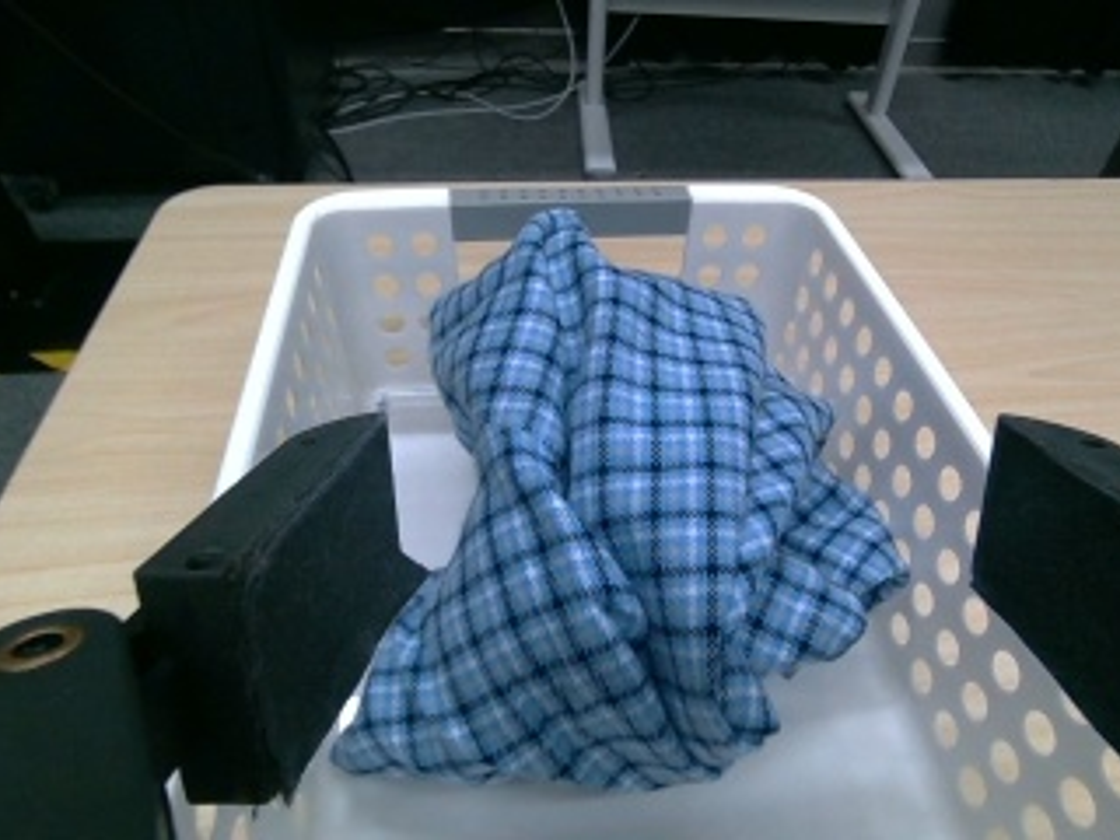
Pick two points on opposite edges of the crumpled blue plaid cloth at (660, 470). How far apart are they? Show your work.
Real size: about 12.0 cm
Edges: (589, 787), (702, 289)
Size in the image = sqrt((702 - 589)^2 + (787 - 289)^2) = 511 px
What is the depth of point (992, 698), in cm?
17.3
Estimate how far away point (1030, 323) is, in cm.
34.1
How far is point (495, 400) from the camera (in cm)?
16.6
